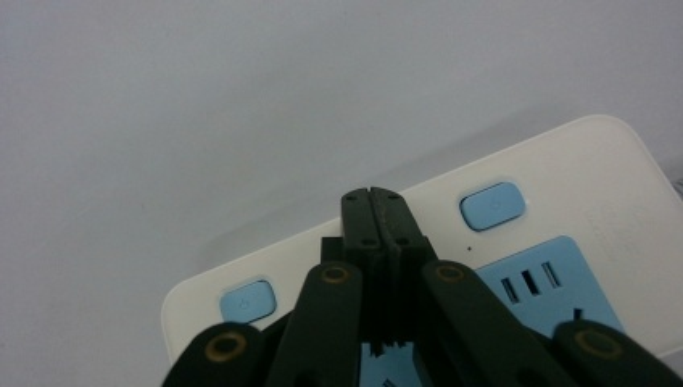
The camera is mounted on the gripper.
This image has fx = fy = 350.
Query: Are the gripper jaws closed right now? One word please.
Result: Yes
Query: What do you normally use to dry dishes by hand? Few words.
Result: A tea towel
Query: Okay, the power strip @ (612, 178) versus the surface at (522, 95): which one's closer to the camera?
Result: The power strip @ (612, 178).
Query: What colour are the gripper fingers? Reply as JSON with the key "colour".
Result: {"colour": "black"}
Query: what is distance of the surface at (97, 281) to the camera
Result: Approximately 15.6 centimetres.
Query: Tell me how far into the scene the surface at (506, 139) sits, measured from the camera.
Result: Approximately 14.3 centimetres.
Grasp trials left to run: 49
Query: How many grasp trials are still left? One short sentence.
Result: There are 49 grasp trials left to run.
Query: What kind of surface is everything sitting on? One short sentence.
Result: It's on a plain, light grey surface.
